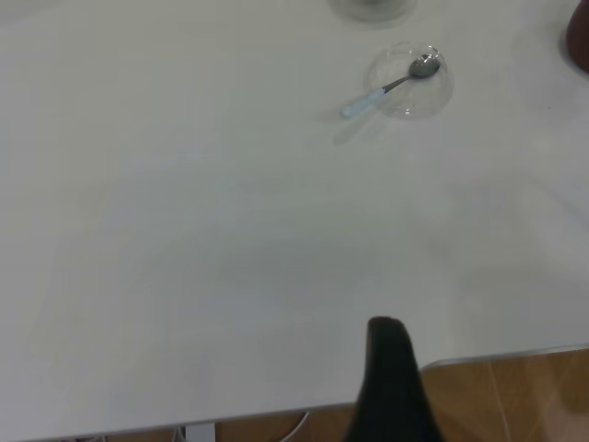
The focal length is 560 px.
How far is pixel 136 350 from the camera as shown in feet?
1.531

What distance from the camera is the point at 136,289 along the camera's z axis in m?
0.489

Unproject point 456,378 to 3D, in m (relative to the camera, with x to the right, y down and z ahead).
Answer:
(0.370, 0.357, 1.346)

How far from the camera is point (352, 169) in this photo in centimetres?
53.6

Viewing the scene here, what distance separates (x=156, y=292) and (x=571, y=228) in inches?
14.53

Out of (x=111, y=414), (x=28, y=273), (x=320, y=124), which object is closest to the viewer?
(x=111, y=414)

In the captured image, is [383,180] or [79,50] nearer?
[383,180]

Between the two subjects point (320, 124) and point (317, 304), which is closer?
point (317, 304)

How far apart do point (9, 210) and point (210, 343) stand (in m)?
0.230

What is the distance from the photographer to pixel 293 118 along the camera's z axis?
1.849 ft

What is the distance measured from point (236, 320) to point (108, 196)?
0.174 m

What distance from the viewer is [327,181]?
532mm

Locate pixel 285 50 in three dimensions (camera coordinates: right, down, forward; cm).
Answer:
(-1.6, -18.9, 60.1)

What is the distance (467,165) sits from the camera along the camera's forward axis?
21.08 inches

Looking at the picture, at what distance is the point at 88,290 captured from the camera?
49.0 centimetres

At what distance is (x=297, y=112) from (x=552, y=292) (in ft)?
0.944

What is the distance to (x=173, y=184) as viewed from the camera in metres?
0.533

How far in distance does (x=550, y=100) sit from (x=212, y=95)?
1.111ft

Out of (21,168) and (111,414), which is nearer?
(111,414)

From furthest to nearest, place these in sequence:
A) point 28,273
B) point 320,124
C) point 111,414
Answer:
point 320,124
point 28,273
point 111,414

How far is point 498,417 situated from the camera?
130.8 cm

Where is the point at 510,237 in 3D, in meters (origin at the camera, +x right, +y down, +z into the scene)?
(0.186, 0.008, 0.503)

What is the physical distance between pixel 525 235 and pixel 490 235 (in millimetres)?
31
